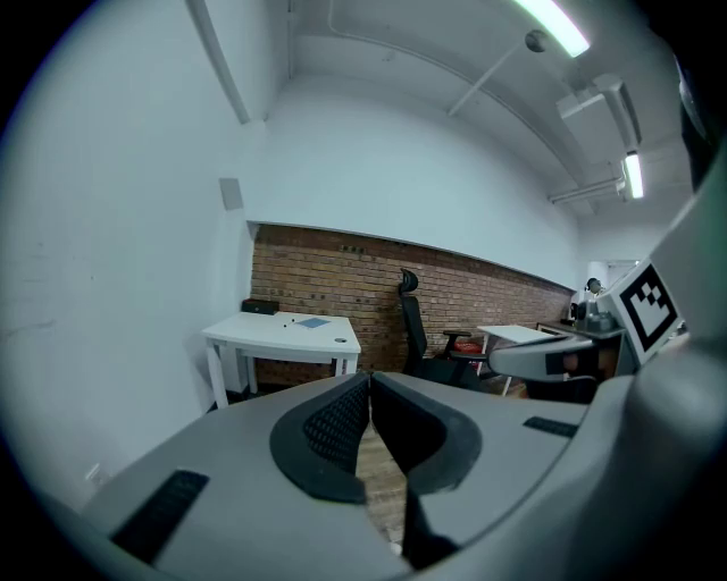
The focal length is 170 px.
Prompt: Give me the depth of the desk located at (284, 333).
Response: The desk located at (284, 333) sits about 0.8 m away.

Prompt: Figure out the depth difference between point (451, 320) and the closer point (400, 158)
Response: Close to 0.4 m.

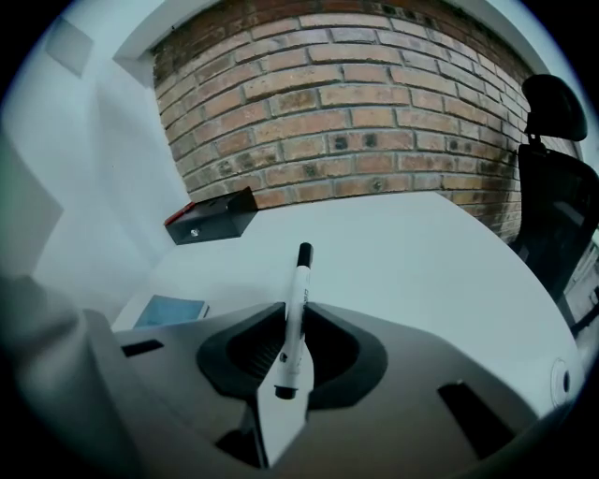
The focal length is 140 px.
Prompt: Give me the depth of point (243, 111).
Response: Point (243, 111) sits about 0.3 m away.

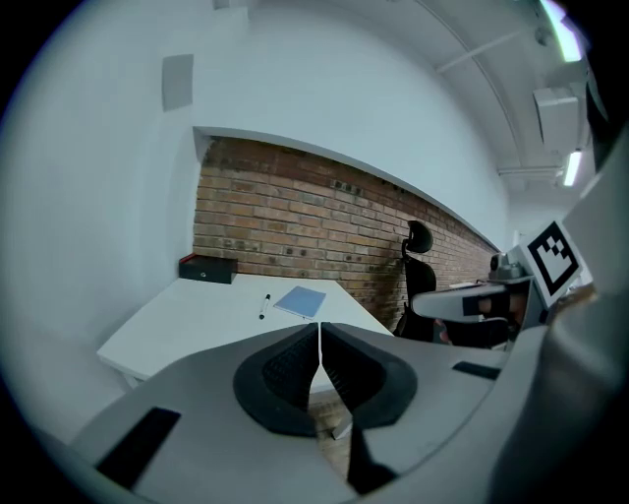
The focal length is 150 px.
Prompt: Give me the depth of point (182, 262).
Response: Point (182, 262) sits about 0.5 m away.

